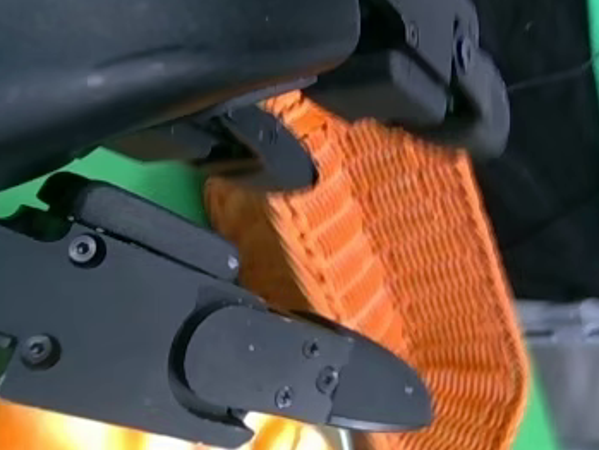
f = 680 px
Estimate the camera's range to point 91,33.
Approximately 2.5 in.
Is point 143,9 nearer to the point the photo was taken from than point 550,382? Write 1 for yes and 0 for no.
1
For my depth test, please say which of point 388,31 and point 550,121 is the farther object.
It's point 550,121.
Is point 435,237 more than 8.3 in from where the picture was taken? Write 1 for yes and 0 for no.
1
Does the gap between the lens and point 392,340 exceed 39 in? Write 1 for yes and 0 for no.
0
